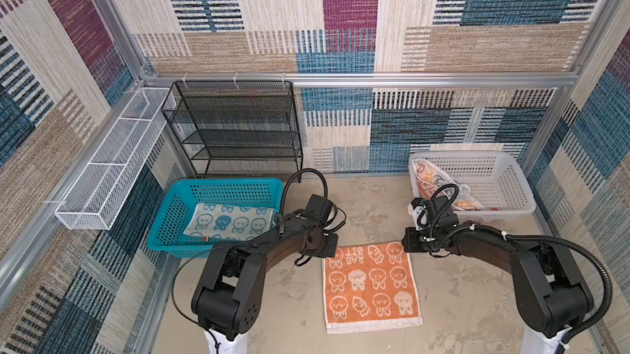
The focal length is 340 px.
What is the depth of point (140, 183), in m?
0.95
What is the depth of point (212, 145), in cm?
115.4
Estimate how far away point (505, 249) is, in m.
0.59
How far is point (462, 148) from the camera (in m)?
1.19
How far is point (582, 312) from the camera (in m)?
0.53
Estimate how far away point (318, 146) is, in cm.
117.4
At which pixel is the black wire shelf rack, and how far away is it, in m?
(226, 129), 1.115 m
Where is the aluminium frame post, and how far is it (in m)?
(531, 162), 1.203 m
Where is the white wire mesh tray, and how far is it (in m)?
(127, 144), 0.830 m
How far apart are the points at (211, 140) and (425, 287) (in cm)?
81.9
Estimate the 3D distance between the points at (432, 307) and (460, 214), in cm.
29.0
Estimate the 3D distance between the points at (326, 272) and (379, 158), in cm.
47.7
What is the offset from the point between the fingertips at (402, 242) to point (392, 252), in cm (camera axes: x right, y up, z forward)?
-2.9, -3.0, 0.0
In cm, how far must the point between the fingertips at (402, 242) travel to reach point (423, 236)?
13.7
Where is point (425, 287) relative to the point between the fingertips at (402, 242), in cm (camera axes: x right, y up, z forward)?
5.5, -11.9, -5.5
